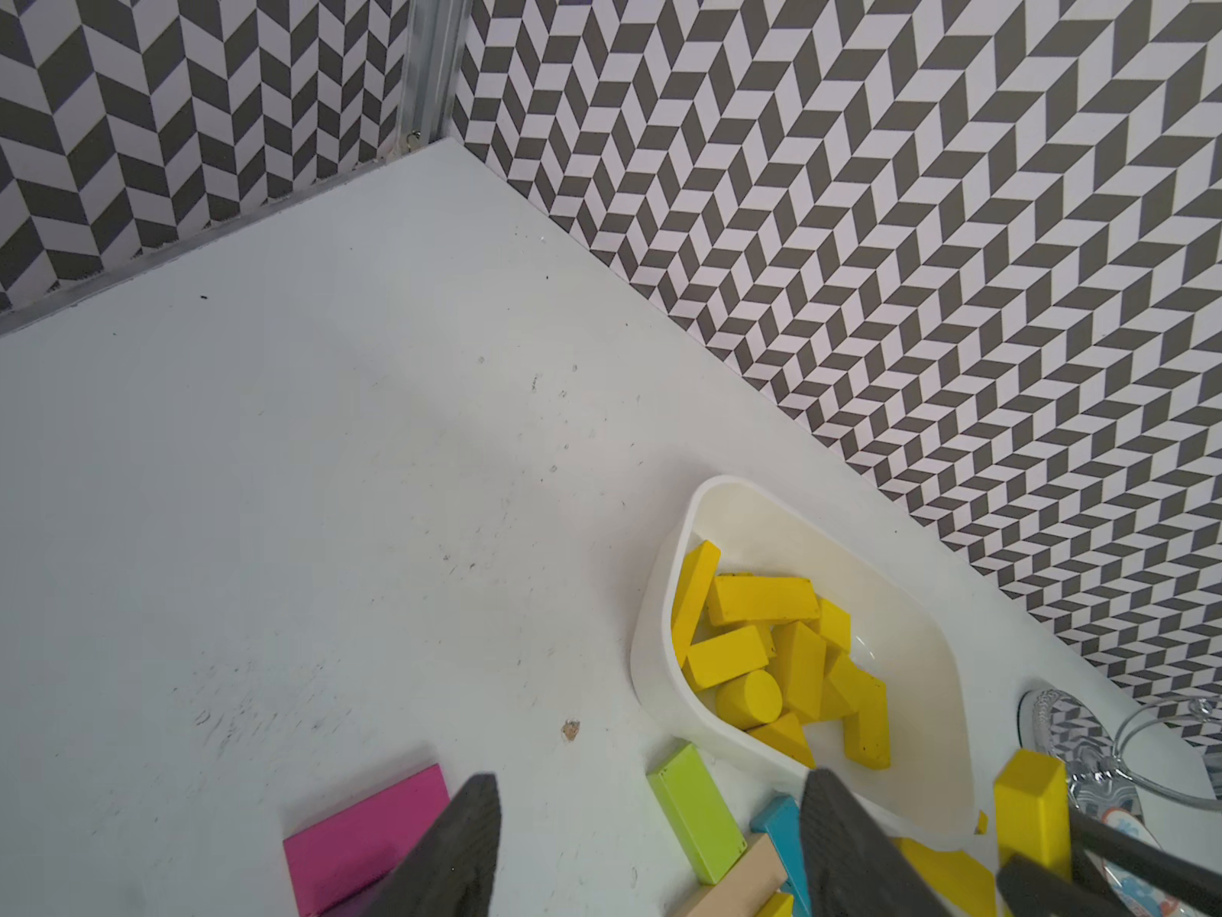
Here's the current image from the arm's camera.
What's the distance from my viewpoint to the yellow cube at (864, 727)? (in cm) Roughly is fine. I'd say 38 centimeters.
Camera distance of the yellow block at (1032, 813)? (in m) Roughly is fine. Close to 0.18 meters.
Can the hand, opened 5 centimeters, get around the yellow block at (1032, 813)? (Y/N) Y
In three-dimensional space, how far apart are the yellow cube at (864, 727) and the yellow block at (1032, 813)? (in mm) I'd say 209 millimeters.
